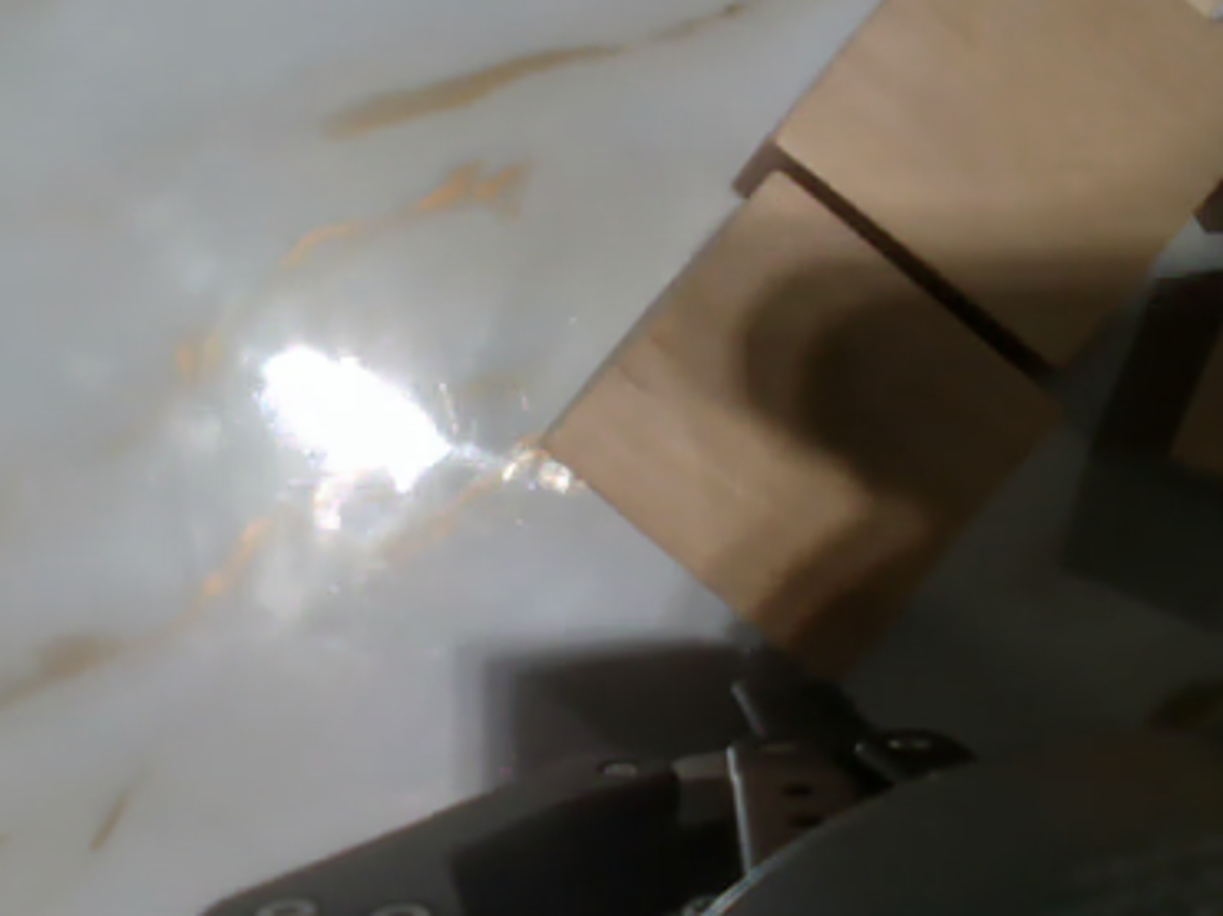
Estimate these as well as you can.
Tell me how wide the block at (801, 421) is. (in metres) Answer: 0.049 metres
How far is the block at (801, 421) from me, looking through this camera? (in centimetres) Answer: 19.7 centimetres
